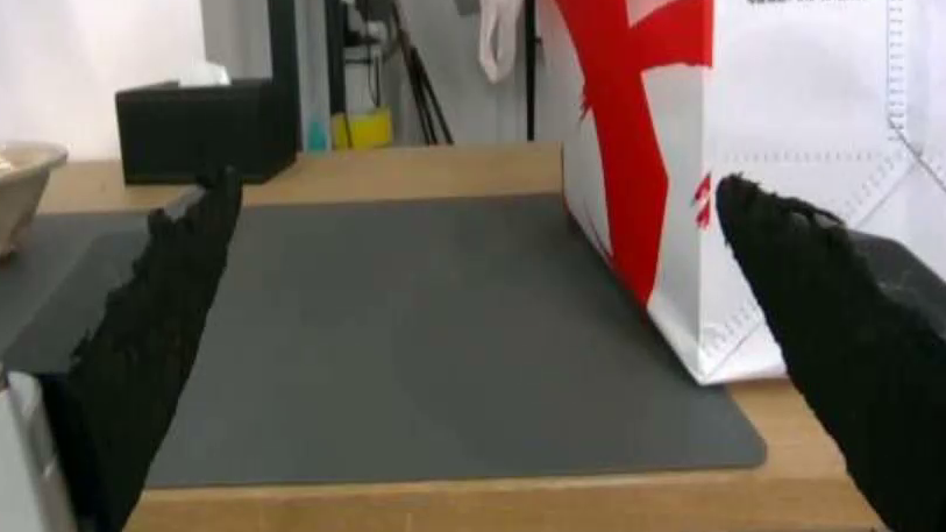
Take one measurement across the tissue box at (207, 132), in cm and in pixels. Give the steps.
Actual size ≈ 22.3 cm
Endpoints: (119, 132), (296, 132)
Size in the image = 296 - 119 = 177 px
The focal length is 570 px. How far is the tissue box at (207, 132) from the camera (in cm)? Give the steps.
Distance = focal length × actual size / size in the image = 570 × 22.3 / 177 = 71.8 cm
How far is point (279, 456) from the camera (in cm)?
27.8
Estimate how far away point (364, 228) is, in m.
0.554
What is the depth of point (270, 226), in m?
0.574
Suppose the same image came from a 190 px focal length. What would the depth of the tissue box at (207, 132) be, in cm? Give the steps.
Distance = focal length × actual size / size in the image = 190 × 22.3 / 177 = 23.9 cm
